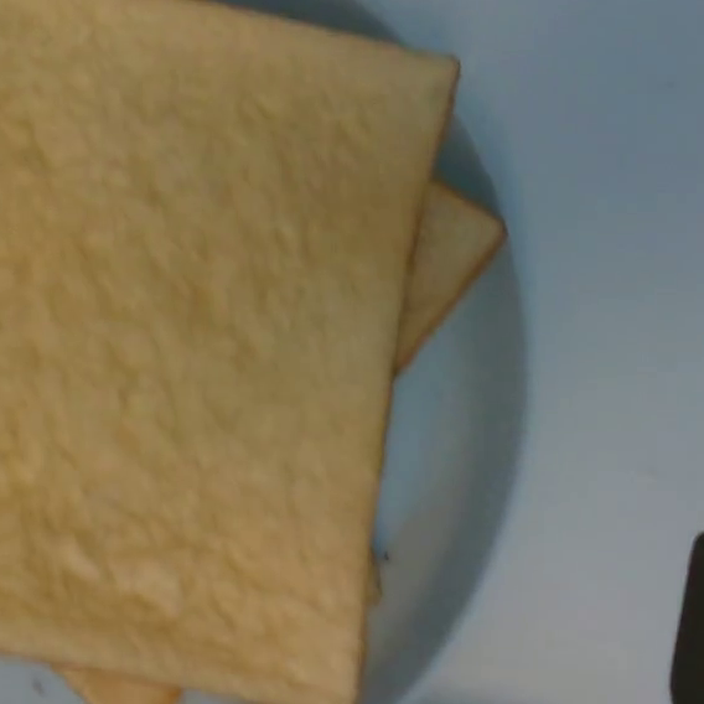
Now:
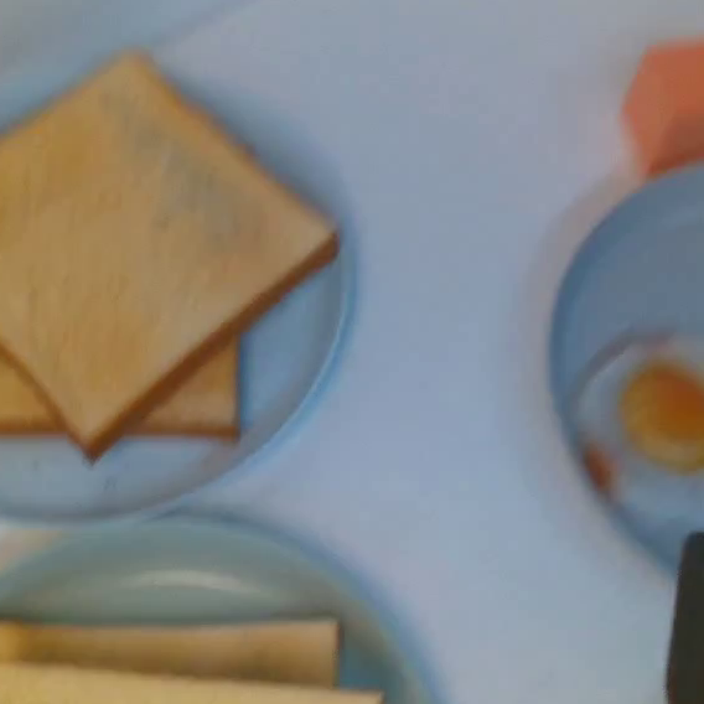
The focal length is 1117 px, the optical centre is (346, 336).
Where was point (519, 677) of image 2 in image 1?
out of view
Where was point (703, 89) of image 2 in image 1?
out of view
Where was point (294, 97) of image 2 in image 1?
out of view
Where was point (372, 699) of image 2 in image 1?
out of view
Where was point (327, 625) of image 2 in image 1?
out of view
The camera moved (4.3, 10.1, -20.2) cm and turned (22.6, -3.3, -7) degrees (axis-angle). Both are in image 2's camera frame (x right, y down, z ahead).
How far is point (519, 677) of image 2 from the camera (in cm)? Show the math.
In image 1: out of view, so can't triangulate
Depth ≈ 37.2 cm
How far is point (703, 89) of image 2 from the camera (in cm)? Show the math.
In image 1: out of view, so can't triangulate
Depth ≈ 44.0 cm
